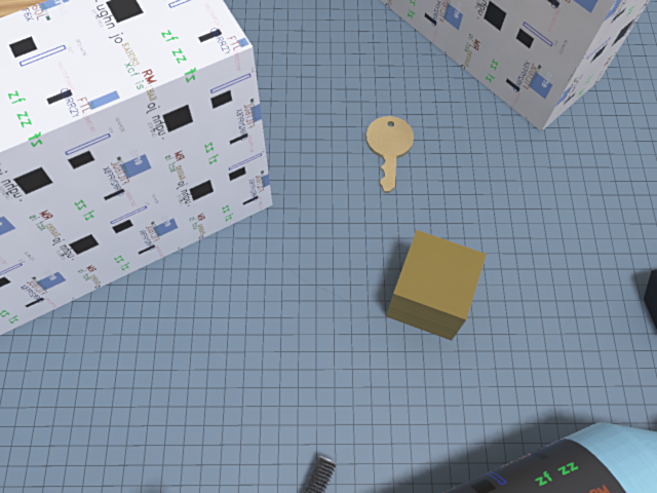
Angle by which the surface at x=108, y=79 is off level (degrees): 0
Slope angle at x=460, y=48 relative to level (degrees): 90
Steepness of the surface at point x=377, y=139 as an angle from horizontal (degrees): 0
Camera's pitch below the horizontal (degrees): 66
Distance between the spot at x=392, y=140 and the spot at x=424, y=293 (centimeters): 10.7
